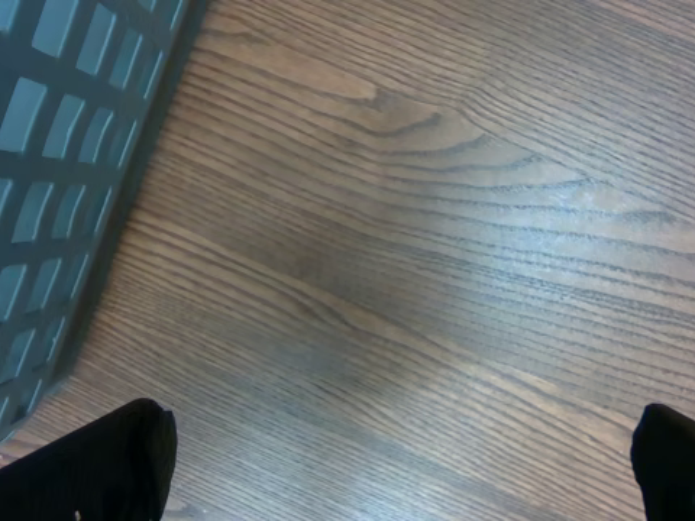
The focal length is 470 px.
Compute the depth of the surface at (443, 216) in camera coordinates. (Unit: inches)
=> About 10.7 inches from the camera.
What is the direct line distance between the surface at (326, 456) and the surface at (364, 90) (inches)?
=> Close to 8.7 inches.
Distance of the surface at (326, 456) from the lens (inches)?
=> 11.5 inches.
